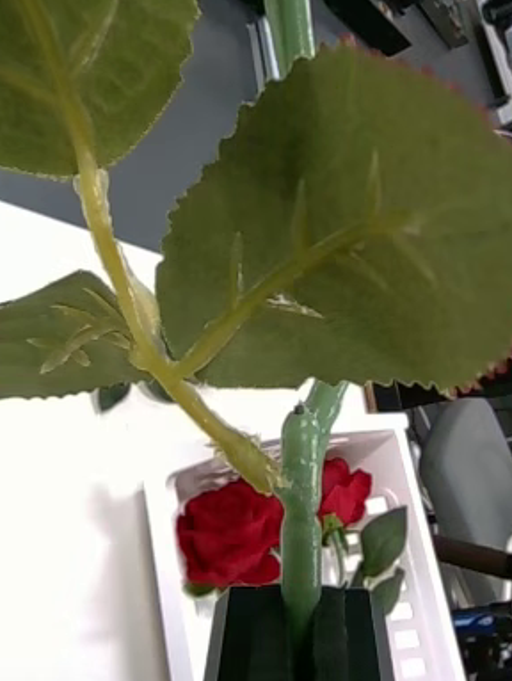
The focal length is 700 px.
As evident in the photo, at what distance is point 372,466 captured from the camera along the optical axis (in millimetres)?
724

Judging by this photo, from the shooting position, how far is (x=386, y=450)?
716mm

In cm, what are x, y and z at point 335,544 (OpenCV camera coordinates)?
(7.6, 19.1, 68.0)

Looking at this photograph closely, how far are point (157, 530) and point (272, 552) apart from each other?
0.306 feet

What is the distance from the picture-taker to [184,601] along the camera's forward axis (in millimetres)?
529

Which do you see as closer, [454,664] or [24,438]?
[24,438]

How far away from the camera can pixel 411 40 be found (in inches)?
158.04

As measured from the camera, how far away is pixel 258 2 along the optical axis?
8.689ft

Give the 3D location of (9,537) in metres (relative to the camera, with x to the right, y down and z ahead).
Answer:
(-0.160, 0.127, 0.483)

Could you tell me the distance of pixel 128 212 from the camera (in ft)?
5.906

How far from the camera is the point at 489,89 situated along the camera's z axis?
5.308 meters

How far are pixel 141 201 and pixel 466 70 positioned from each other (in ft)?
13.346

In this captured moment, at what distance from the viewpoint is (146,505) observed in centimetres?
58.1

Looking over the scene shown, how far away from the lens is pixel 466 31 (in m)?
5.260

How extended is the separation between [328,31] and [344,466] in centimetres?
306.1

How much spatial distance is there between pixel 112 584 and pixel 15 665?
0.088 m

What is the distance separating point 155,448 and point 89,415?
0.071m

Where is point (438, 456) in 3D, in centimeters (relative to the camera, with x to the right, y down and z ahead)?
(44.8, 28.1, 172.6)

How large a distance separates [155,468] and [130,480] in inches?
1.14
